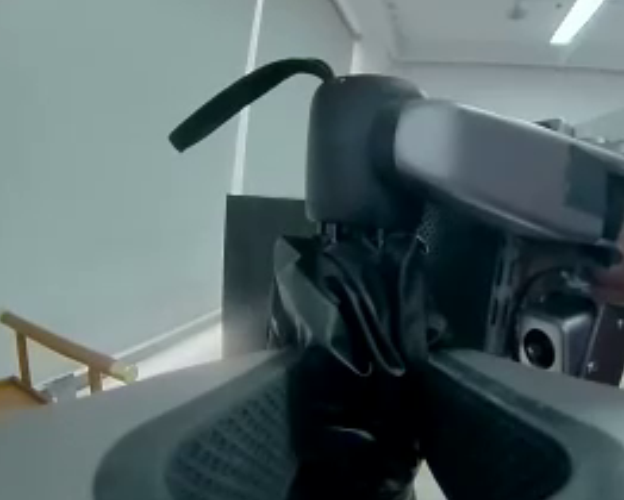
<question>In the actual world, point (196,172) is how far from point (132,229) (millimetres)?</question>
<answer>385 millimetres</answer>
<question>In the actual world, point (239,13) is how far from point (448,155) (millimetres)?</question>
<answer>1781 millimetres</answer>
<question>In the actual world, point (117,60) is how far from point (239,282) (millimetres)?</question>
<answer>778 millimetres</answer>
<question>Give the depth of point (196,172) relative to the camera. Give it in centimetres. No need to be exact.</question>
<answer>144 centimetres</answer>
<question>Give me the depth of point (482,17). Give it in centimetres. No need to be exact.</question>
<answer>290 centimetres</answer>
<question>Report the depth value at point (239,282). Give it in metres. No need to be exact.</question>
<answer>1.05 metres</answer>
